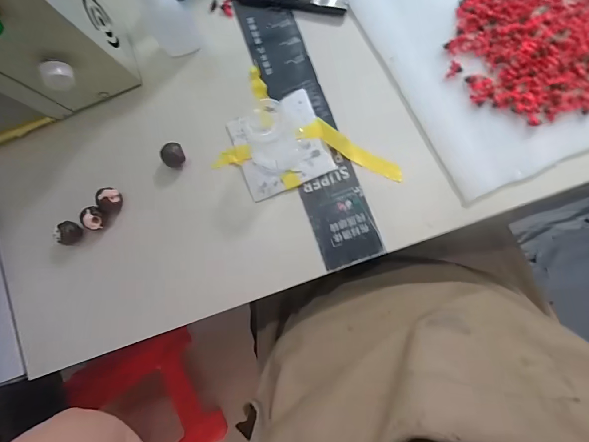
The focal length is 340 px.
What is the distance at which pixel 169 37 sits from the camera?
365 mm

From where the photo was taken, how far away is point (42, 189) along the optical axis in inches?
16.00

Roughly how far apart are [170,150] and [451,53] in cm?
29.4

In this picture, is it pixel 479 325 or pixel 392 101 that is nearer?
pixel 479 325

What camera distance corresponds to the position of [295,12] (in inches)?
14.42

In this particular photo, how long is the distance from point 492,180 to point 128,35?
423 mm

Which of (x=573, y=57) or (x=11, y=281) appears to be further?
(x=11, y=281)

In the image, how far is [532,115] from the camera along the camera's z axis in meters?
0.302

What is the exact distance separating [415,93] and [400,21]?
7.8cm

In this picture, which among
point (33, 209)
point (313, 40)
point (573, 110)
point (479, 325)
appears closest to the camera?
point (479, 325)

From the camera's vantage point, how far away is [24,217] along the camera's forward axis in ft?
1.333

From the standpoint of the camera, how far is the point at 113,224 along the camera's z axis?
15.00 inches

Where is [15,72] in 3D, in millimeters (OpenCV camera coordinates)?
(-261, -139, 325)

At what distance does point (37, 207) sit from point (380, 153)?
397 millimetres

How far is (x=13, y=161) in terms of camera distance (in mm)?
415

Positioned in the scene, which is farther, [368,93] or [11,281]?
[11,281]

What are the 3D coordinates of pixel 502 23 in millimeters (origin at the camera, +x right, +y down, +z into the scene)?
(197, -187, 318)

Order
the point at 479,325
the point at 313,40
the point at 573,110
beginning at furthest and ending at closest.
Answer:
the point at 313,40 > the point at 573,110 > the point at 479,325

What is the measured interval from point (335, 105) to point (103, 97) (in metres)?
0.263

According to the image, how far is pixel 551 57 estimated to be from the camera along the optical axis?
30.6cm

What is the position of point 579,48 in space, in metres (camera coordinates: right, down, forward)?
(0.259, -0.157, 0.304)

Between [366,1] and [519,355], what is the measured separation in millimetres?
347

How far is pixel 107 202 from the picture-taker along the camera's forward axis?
36.5cm
